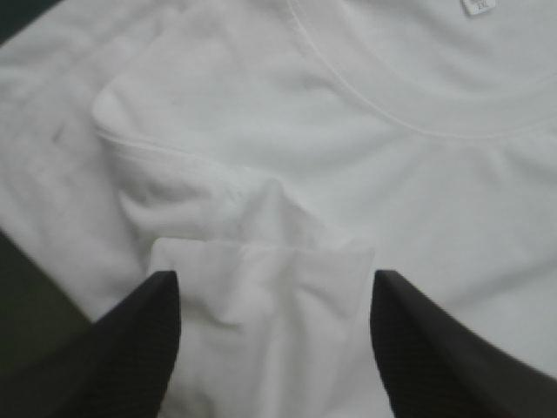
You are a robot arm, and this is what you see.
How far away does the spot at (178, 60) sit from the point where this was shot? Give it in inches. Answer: 7.4 in.
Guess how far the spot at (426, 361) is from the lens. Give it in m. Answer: The depth is 0.083 m.
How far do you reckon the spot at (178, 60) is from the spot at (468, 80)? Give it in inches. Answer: It's about 5.4 in.
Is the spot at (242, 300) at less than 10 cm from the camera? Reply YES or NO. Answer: NO
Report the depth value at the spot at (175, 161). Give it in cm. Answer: Close to 17.7 cm.
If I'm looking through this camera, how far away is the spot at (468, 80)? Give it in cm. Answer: Around 20.9 cm.
